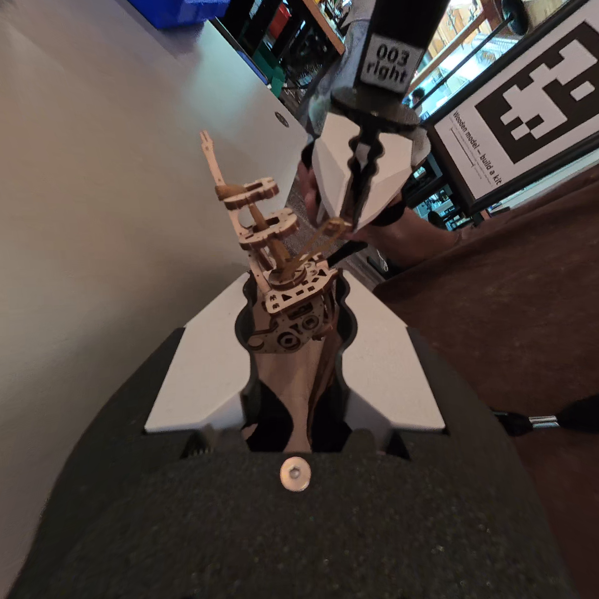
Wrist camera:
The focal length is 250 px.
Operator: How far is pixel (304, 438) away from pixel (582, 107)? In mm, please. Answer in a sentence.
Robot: As the crow flies, pixel (304, 438) to pixel (582, 107) is 601 millimetres.
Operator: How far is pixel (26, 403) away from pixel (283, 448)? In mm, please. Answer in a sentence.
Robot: As the crow flies, pixel (26, 403) to pixel (283, 448) is 145 millimetres.
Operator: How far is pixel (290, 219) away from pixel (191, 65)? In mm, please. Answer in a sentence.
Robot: As the crow flies, pixel (290, 219) to pixel (191, 65) is 396 millimetres.
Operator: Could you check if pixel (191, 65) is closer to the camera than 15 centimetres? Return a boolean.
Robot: false
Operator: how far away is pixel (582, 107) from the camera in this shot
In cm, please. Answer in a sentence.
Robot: The distance between the lens and pixel (582, 107) is 37.4 centimetres.
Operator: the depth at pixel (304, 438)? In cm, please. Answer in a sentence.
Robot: The range from the camera to pixel (304, 438) is 20.8 centimetres.
